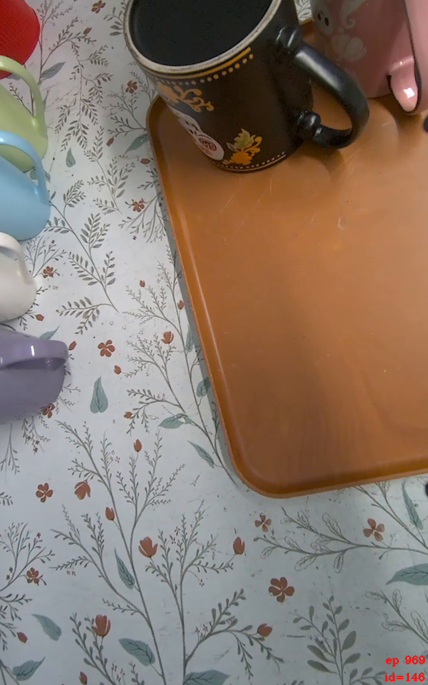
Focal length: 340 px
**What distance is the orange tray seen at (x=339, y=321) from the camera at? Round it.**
approx. 26 centimetres

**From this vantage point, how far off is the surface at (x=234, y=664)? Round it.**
approx. 28 centimetres

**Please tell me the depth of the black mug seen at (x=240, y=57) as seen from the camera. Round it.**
approx. 18 centimetres

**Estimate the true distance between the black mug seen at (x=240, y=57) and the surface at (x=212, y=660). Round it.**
approx. 42 centimetres

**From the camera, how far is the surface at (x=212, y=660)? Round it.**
approx. 28 centimetres

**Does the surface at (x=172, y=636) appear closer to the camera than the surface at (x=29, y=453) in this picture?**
yes

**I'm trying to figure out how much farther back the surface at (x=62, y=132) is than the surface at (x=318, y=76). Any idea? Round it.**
approx. 18 centimetres

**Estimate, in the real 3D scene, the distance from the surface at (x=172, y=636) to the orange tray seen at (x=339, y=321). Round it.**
approx. 28 centimetres

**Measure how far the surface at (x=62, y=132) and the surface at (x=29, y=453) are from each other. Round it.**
approx. 34 centimetres

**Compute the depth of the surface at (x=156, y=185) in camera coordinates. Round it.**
approx. 33 centimetres

